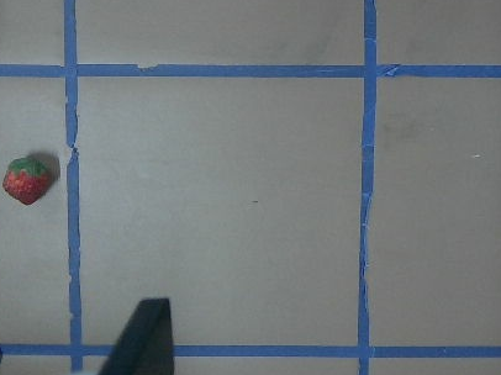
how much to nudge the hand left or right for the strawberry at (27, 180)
22.5 centimeters to the left
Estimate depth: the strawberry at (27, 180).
roughly 44.4 centimeters
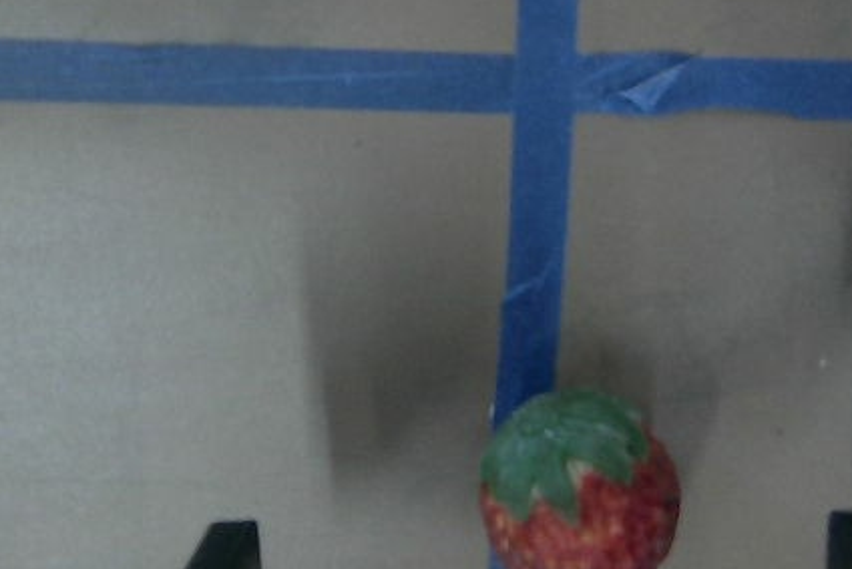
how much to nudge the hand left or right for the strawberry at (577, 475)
0.5 centimeters to the right
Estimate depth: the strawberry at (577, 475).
roughly 13.9 centimeters
